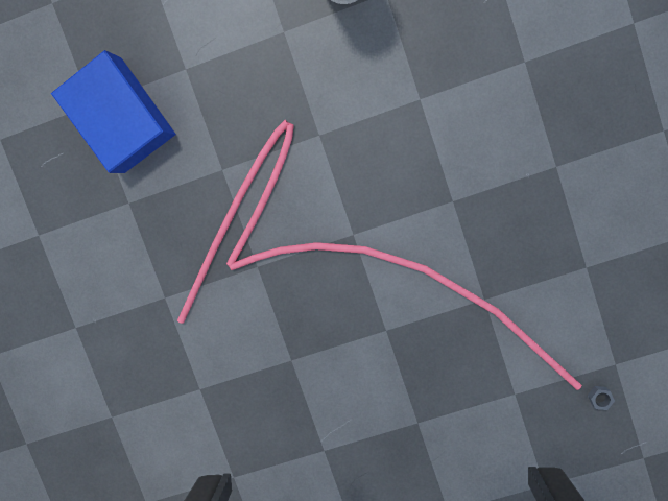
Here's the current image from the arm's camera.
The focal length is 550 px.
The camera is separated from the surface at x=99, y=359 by 28 centimetres.
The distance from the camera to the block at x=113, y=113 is 25 centimetres.
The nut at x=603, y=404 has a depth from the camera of 26 centimetres.
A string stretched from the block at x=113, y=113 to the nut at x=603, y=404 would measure 26 centimetres.
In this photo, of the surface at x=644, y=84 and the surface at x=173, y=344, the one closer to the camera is the surface at x=644, y=84.
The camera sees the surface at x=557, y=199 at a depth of 25 centimetres.
